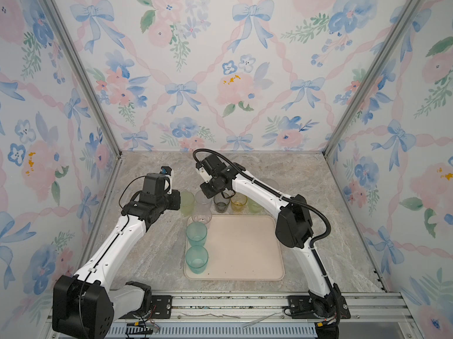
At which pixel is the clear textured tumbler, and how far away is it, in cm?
(203, 214), 95.6 cm
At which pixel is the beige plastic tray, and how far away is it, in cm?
(248, 248), 89.0 cm
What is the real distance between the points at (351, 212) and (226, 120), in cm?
77.2
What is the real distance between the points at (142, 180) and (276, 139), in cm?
76.1
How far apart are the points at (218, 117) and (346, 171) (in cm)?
71.2
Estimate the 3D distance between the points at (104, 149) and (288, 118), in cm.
97.8
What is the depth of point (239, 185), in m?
0.669
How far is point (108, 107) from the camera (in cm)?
106.3
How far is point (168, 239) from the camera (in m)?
0.916
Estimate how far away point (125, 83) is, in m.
0.970
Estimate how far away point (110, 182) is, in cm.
117.0
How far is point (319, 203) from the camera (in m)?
1.039
